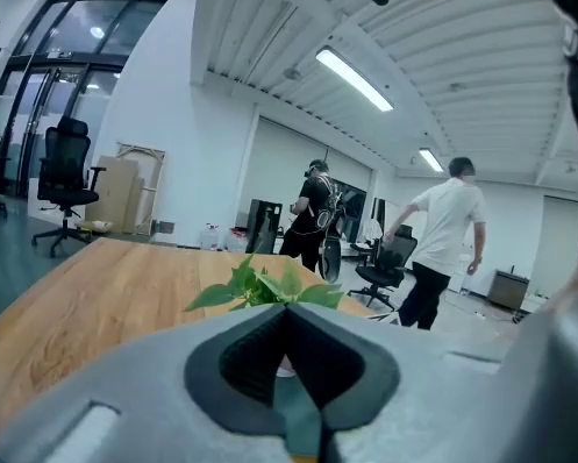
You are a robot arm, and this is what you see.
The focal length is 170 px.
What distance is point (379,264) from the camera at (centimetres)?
235.8

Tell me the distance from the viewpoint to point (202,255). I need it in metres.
0.778

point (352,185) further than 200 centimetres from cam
Yes

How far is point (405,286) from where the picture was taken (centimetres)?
312.0

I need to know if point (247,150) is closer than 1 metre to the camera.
No

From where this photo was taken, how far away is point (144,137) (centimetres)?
187.8

